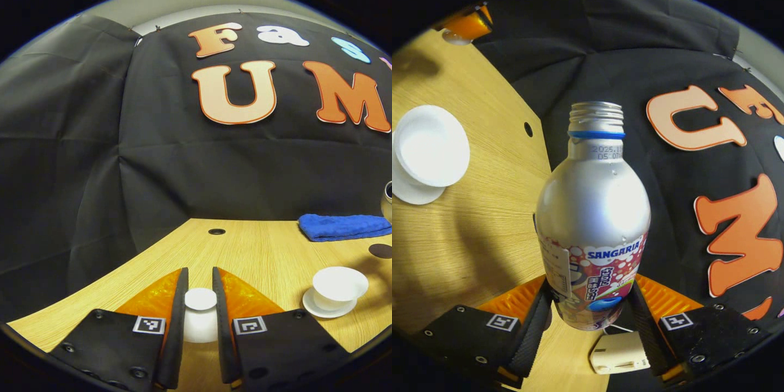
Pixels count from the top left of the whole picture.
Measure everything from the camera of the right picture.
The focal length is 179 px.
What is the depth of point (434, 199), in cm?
16.6
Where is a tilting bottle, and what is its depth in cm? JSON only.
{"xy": [593, 214], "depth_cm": 7.5}
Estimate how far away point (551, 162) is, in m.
0.59
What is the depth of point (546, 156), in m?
0.59
